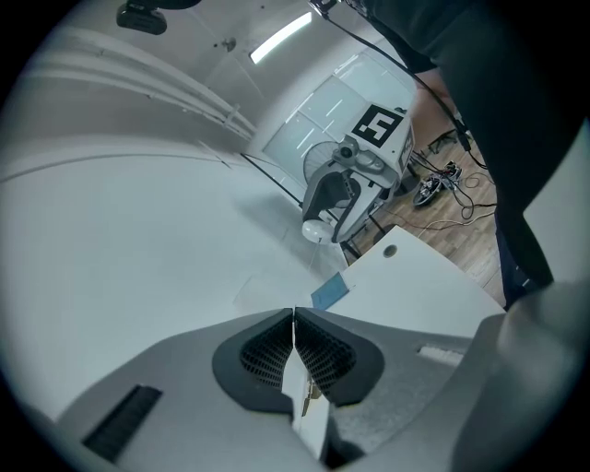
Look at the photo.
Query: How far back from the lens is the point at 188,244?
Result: It's about 0.50 m away.
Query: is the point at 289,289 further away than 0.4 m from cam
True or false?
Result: True.
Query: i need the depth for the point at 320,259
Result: The point at 320,259 sits about 1.34 m away.
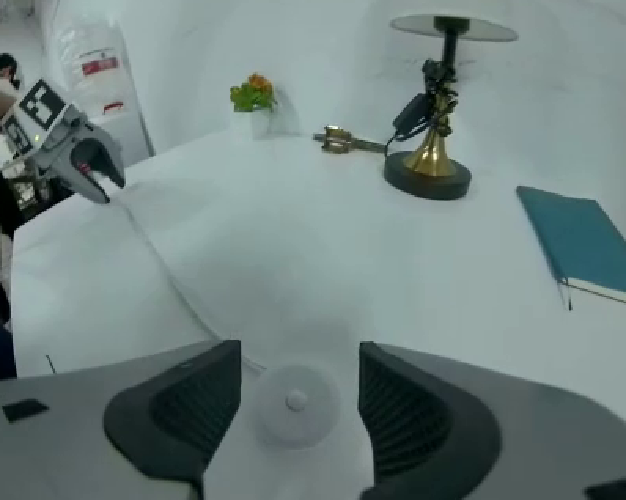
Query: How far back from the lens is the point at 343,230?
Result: It's about 0.26 m away.
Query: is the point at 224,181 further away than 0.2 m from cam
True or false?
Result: True.
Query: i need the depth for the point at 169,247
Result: The point at 169,247 sits about 0.25 m away.
